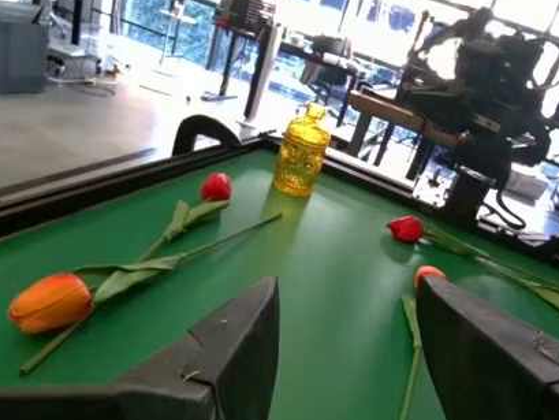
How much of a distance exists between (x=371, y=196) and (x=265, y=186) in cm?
19.5

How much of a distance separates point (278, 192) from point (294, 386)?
0.352 metres

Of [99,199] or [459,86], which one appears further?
[459,86]

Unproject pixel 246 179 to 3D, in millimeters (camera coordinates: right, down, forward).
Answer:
(-45, -42, 633)

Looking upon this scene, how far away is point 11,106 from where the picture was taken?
3.001 m

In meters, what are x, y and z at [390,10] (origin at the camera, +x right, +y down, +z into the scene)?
(1.006, -1.809, 3.982)

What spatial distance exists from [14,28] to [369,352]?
3.473 metres

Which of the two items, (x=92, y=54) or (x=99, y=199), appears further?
(x=92, y=54)

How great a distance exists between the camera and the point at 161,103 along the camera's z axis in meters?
4.018

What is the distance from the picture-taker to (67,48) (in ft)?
12.900

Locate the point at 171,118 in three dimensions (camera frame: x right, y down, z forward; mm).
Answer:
(-885, -754, 3732)

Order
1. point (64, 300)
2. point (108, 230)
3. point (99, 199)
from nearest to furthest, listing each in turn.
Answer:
point (64, 300)
point (108, 230)
point (99, 199)

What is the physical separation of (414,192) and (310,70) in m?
3.660

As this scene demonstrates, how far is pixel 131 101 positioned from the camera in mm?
3809

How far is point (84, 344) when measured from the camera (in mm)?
289

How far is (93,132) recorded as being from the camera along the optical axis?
9.888 feet

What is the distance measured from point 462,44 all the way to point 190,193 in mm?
392

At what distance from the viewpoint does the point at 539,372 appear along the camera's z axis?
0.191 feet

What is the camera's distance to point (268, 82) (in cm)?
412.4

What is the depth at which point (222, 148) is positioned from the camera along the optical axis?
693 mm

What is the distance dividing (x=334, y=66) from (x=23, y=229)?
13.013ft

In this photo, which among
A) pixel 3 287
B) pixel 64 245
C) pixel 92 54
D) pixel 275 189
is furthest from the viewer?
pixel 92 54
